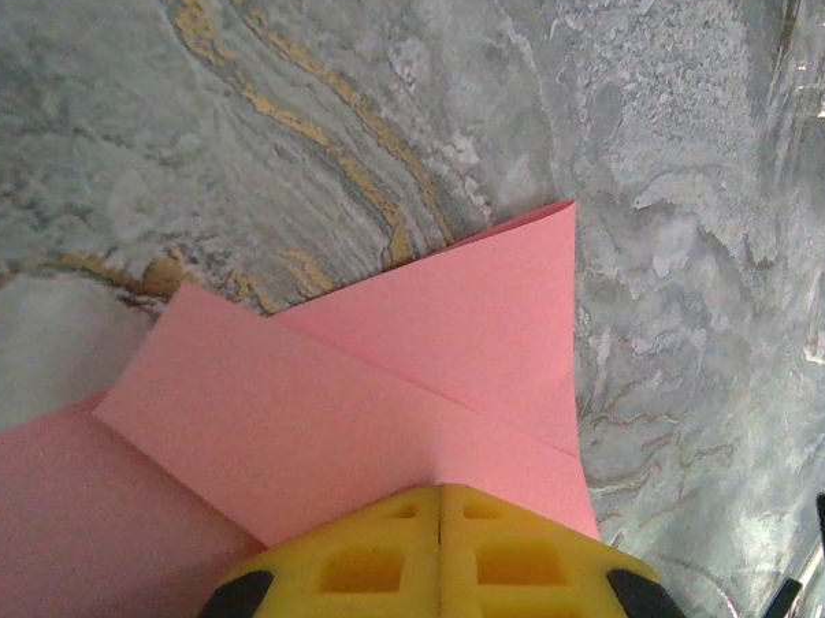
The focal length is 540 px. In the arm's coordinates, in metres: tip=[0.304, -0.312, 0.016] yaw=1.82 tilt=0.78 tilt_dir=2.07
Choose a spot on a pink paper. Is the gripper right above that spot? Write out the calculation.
Pink paper: pixel (103, 551)
Where the gripper would land: (428, 511)
Error right in the image ≈ -0.048 m
Error up in the image ≈ 0.021 m, ignoring height (the point only appears below the landing spot because of the viewpoint)
Image right, in the arm's axes = (cos(yaw), sin(yaw)) = (cos(1.82), sin(1.82)) = (-0.247, 0.969)
Image up, in the arm's axes = (-sin(yaw), cos(yaw)) = (-0.969, -0.247)
Move = error right × image right + error up × image up = -0.048 × (-0.247, 0.969) + 0.021 × (-0.969, -0.247) = (-0.008, -0.052) m
New position = tip + move = (0.304, -0.312) + (-0.008, -0.052) = (0.296, -0.364) m
Length of the move = √((-0.008)² + (-0.052)²) = 0.053 m
Lined up (within 0.02 m)? 0.053 ≥ 0.02, so no
